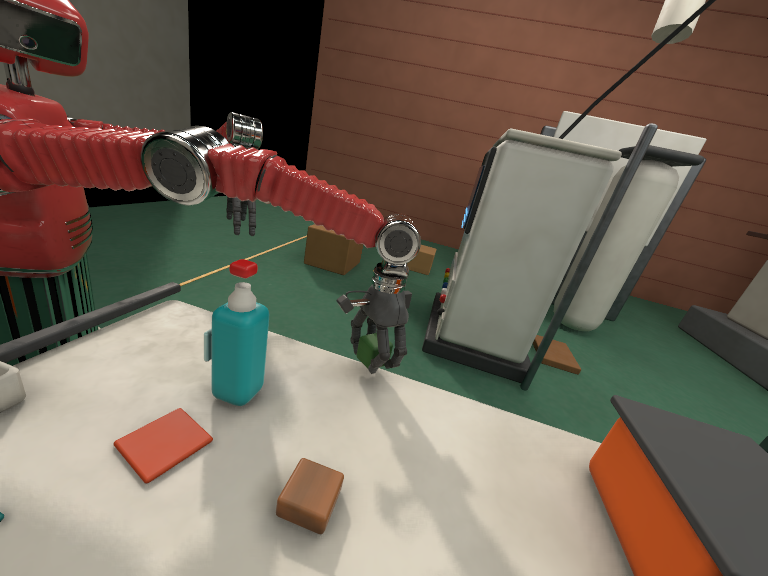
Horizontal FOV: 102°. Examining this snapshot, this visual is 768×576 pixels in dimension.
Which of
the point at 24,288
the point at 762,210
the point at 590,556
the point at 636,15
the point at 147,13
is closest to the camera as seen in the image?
the point at 590,556

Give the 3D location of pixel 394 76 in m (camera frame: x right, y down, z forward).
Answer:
(0.168, -3.391, 5.009)

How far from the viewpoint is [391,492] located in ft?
1.335

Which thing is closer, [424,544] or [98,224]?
[424,544]

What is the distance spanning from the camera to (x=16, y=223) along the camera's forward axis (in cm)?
60.3

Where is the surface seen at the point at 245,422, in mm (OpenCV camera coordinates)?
(-202, 196, 455)

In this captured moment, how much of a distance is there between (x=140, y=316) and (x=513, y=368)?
212.1cm

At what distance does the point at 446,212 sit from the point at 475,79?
2.016 meters

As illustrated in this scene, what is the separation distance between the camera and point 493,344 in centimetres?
215.3

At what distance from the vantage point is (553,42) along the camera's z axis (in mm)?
4410

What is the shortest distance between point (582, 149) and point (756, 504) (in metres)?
1.766

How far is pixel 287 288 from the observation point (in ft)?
9.068

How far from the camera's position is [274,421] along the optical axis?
468mm

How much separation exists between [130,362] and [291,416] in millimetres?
285

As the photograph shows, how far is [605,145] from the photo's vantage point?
10.558 feet

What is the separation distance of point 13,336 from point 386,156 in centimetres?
537.7

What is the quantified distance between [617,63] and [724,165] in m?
2.097

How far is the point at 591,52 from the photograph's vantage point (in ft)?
14.272

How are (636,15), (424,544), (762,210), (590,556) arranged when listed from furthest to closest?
(762,210)
(636,15)
(590,556)
(424,544)

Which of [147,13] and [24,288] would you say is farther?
[147,13]

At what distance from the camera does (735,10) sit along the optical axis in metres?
3.899

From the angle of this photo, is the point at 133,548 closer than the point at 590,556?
Yes

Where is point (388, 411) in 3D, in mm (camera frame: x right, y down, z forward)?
(8, 212, 535)
